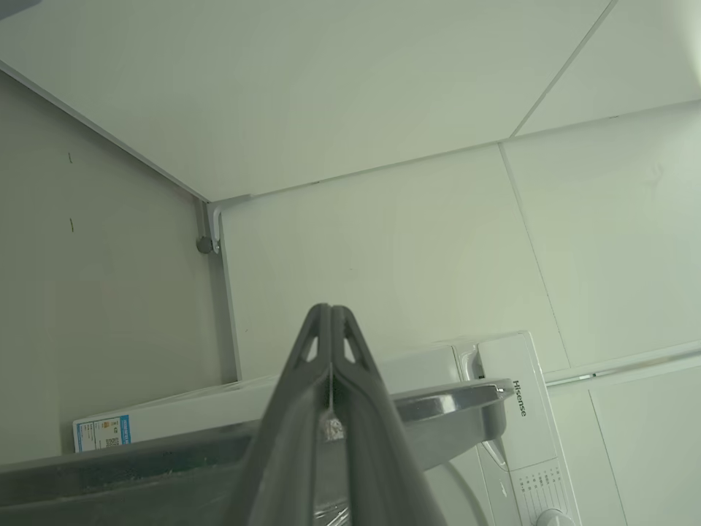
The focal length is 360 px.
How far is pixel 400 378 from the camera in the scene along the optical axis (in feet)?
1.760

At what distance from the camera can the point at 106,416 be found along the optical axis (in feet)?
1.922

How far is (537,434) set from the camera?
47.2 cm

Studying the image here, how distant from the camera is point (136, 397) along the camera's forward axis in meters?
0.749

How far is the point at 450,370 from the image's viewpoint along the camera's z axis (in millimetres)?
517
